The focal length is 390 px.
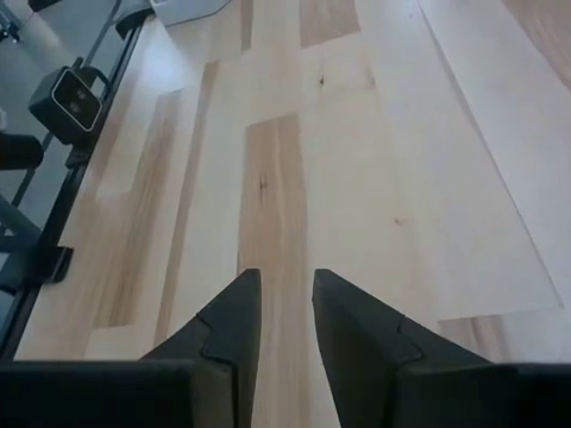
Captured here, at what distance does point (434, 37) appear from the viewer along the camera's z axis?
0.874 feet

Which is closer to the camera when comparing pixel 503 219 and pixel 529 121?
pixel 503 219

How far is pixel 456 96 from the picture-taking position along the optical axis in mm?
229

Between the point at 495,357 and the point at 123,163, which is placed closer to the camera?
the point at 495,357

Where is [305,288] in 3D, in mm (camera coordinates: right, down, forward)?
(9, 36, 187)

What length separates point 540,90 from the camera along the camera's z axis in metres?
0.214

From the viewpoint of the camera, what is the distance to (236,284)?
9.2cm

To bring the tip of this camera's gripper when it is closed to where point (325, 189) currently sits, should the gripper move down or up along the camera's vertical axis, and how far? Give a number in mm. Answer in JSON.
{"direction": "up", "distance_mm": 33}

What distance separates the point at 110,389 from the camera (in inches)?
1.36

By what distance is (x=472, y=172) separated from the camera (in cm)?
19.7

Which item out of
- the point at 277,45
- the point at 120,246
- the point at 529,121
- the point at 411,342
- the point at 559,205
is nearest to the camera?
the point at 411,342

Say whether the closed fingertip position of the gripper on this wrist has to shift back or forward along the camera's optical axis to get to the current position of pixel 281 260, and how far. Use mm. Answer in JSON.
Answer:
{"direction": "forward", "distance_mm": 91}

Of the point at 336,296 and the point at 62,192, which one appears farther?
the point at 62,192

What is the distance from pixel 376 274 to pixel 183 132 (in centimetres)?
18.8

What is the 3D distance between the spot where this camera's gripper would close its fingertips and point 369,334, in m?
0.042

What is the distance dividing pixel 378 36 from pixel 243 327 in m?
0.274

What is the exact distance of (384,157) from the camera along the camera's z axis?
0.720 feet

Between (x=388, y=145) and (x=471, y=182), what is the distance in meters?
0.049

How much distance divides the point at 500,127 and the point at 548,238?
6.7 centimetres

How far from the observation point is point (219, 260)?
21.2 cm

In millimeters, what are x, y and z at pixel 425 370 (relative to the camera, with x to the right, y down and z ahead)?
(19, 22, 56)

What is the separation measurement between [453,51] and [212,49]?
0.209 m

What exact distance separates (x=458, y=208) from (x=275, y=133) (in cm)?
12.4

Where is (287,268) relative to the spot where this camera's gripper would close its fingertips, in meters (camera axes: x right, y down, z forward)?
(0.000, 0.008, 0.087)

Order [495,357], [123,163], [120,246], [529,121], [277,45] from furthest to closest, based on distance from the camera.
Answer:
[277,45], [123,163], [120,246], [529,121], [495,357]

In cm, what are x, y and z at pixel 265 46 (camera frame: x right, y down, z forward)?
(-1.7, -14.1, 32.8)

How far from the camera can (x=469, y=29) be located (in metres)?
0.260
